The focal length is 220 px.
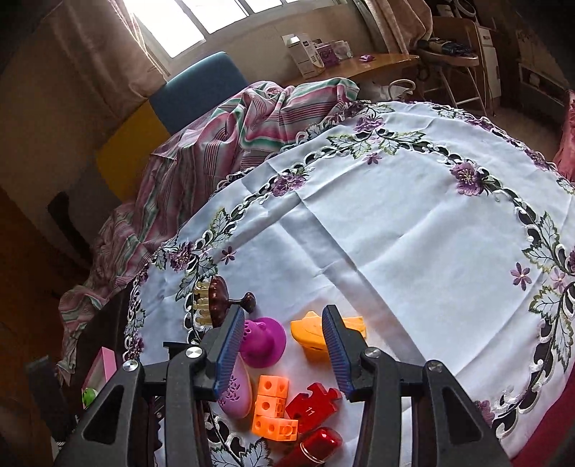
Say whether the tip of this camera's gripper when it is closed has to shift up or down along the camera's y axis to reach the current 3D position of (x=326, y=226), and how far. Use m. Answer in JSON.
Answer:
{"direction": "up", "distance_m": 0.068}

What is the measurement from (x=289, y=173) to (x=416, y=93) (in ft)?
2.820

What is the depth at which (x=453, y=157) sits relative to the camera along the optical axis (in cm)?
22.6

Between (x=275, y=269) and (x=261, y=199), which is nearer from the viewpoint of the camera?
(x=275, y=269)

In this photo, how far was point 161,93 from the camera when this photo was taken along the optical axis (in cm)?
63.8

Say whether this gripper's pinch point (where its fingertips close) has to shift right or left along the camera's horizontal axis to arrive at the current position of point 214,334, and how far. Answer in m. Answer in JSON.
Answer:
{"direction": "left", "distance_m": 0.033}

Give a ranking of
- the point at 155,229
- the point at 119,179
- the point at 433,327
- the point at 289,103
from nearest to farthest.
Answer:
the point at 433,327 < the point at 289,103 < the point at 155,229 < the point at 119,179

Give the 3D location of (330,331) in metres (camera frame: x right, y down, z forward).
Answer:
(0.023, 0.039, 0.099)

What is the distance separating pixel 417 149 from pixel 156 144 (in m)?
0.897

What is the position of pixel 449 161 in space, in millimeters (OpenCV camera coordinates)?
(236, -127, 227)

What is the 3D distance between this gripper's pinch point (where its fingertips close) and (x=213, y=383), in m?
0.070

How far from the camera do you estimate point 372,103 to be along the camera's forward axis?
39.7 centimetres

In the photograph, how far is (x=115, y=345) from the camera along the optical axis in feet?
1.146

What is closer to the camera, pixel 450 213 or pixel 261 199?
pixel 450 213

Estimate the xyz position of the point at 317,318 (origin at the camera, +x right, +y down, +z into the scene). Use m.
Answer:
(0.030, 0.059, 0.184)

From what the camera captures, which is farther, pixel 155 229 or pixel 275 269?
pixel 155 229

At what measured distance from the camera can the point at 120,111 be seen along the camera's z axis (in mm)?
657

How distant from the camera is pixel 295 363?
192 mm

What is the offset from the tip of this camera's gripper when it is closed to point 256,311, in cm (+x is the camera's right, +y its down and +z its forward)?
(-3.1, 3.3, 12.0)

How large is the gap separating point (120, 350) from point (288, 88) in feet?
2.466

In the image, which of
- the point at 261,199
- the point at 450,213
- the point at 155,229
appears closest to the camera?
the point at 450,213

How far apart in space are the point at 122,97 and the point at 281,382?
113.5 centimetres

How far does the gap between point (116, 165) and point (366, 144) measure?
38.48 inches

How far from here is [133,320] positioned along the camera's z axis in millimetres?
354

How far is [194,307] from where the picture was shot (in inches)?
11.70

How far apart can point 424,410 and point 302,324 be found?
0.461ft

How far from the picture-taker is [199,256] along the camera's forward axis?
360 millimetres
